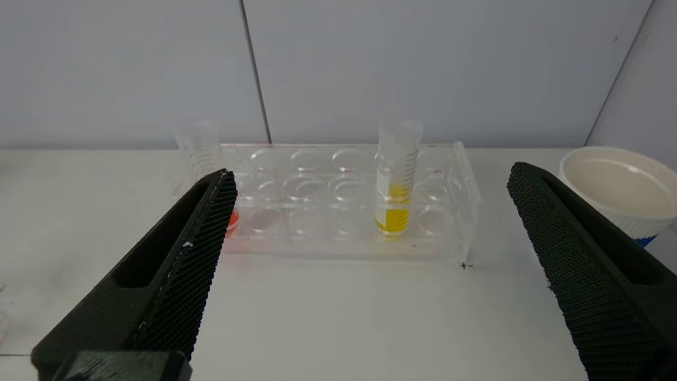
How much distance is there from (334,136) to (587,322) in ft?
1.286

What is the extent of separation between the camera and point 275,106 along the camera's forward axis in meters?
0.435

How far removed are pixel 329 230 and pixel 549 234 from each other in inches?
9.45

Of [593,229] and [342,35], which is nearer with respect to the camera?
[593,229]

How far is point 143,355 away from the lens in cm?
6.2

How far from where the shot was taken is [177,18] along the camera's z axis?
37.6 centimetres

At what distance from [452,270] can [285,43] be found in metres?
0.282

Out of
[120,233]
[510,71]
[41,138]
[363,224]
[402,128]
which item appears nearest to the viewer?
[402,128]

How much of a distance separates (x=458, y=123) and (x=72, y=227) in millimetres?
433

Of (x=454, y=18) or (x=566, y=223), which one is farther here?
(x=454, y=18)

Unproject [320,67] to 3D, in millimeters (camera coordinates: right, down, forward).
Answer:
(-20, -136, 400)

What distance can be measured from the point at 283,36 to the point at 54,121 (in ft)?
1.070

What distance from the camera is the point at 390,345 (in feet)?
0.835

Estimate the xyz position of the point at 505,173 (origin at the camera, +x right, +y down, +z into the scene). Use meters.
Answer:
(0.184, -0.018, 0.393)

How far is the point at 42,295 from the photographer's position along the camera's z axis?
0.304 metres

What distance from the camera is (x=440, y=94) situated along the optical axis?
0.412 meters

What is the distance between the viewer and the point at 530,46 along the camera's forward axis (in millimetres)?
372

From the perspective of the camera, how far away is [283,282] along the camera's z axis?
300 millimetres

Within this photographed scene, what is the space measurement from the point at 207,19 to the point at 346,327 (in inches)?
12.98

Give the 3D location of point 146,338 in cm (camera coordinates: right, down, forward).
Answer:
(-3.6, 2.8, 6.9)

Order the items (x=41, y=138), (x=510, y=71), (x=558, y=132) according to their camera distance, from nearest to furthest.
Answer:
(x=510, y=71)
(x=558, y=132)
(x=41, y=138)

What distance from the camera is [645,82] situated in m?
0.354

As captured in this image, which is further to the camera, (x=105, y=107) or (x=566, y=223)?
(x=105, y=107)
